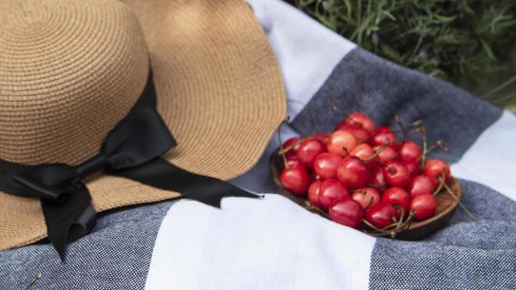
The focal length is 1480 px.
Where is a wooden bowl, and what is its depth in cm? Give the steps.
Location: (409, 230)
Edges: (276, 188), (447, 219)
Apparent size = √((447 − 276)² + (219 − 188)²) = 174 px
True size ≈ 14.5 cm
Depth = focal length × true size ÷ apparent size = 1480 × 14.5 ÷ 174 = 123.3 cm
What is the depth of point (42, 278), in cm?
119.6
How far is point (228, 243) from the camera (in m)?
1.17
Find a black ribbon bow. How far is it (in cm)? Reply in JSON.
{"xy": [113, 158], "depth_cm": 127.9}
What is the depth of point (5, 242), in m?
1.25
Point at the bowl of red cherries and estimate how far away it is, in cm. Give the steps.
Location: (369, 179)
Edges: (274, 156), (458, 200)
Apparent size = √((458 − 274)² + (200 − 156)²) = 189 px
True size ≈ 16.0 cm
Depth = focal length × true size ÷ apparent size = 1480 × 16.0 ÷ 189 = 125.3 cm
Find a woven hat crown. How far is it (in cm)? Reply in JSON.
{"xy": [44, 71], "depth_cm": 126.1}
